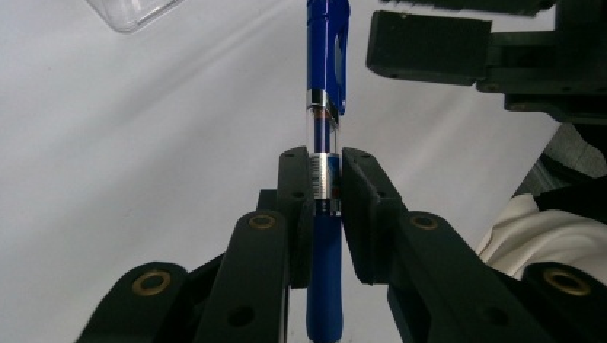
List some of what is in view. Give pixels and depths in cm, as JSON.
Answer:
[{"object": "white worktop", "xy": [140, 143], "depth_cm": 17.9}, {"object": "blue pen", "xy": [323, 112], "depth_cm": 9.5}]

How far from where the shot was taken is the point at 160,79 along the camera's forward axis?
18.7 cm

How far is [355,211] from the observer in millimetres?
88

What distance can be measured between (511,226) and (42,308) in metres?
0.347

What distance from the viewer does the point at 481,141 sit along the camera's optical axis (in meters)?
0.275

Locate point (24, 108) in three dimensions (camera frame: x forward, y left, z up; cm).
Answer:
(16.1, 14.5, 3.3)

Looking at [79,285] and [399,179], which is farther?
[399,179]

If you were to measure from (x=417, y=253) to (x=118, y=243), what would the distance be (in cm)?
16.3

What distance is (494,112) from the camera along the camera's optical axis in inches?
11.25

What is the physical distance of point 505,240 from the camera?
28.3 centimetres

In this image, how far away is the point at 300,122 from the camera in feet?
0.709

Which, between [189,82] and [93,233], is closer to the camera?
[93,233]

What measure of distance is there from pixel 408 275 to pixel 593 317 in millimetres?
30

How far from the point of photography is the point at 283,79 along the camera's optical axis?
0.708ft

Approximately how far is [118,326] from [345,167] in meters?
0.069

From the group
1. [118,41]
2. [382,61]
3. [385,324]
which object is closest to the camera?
[382,61]

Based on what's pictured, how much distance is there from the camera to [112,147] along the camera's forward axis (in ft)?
0.570

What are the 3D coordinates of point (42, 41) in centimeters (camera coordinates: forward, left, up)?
(16.8, 14.1, 7.0)
